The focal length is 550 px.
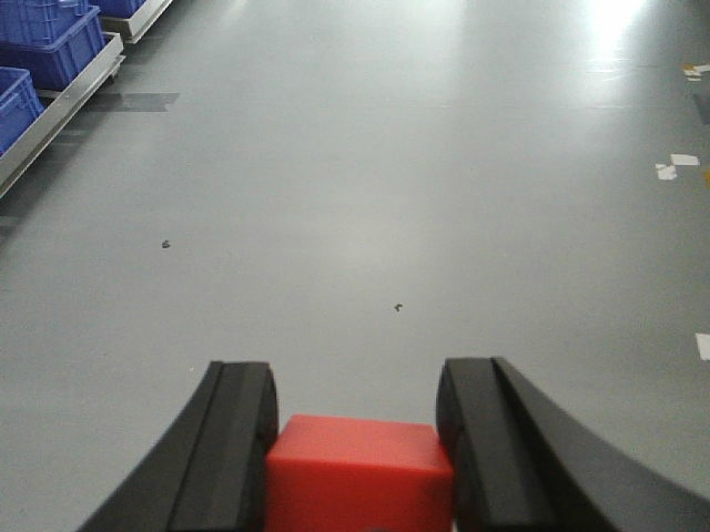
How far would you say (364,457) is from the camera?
0.100m

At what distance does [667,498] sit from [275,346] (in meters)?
1.323

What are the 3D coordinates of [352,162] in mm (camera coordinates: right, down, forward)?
(-7, -277, 1799)

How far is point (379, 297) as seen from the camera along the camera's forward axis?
1409mm

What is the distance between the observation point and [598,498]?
0.070 meters

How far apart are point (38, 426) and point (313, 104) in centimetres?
136.4

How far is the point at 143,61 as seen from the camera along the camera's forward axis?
248.2 cm

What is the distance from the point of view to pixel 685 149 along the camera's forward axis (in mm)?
1616

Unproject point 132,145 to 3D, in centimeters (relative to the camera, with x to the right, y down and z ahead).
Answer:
(-81.9, -37.2, 203.4)

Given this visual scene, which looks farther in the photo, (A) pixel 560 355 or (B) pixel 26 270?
(B) pixel 26 270

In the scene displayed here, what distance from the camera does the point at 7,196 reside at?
1.920m

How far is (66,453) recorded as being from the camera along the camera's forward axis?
123.6cm

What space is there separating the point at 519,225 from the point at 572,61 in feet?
2.832

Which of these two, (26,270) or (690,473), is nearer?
(690,473)

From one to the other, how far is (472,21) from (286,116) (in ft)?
3.043

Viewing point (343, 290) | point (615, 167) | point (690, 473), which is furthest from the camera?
point (615, 167)

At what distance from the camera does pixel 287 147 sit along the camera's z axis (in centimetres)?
189.9

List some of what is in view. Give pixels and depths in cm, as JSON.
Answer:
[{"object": "red cube", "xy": [361, 471], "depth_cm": 9.8}]
